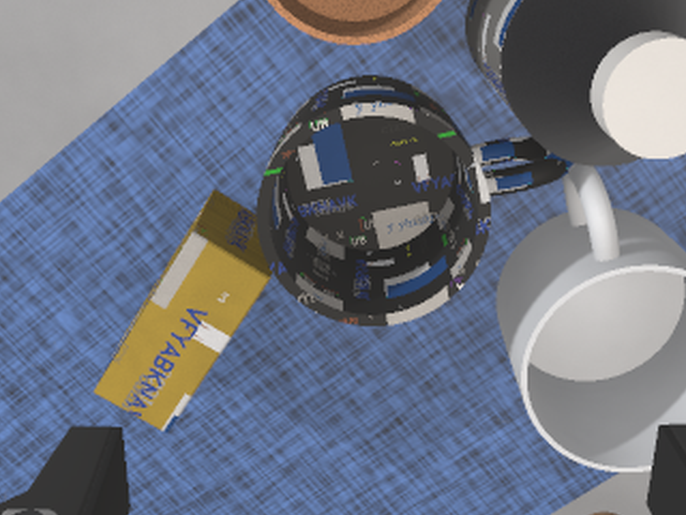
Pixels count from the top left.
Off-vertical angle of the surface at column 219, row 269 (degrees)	90
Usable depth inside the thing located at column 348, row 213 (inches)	2.7
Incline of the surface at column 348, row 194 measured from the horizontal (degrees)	0
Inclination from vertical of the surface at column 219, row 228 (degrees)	0
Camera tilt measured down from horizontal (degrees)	70
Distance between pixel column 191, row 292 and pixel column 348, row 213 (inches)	3.3
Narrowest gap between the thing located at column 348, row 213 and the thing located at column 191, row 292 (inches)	0.2
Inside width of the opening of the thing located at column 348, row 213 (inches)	3.0
